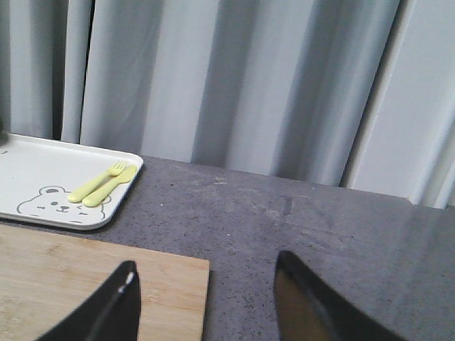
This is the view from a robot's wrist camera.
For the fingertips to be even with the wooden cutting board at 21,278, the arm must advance 22.2 cm.
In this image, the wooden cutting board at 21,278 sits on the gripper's left.
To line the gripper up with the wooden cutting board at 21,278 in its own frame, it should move 18.1 cm to the left and 15.3 cm down.
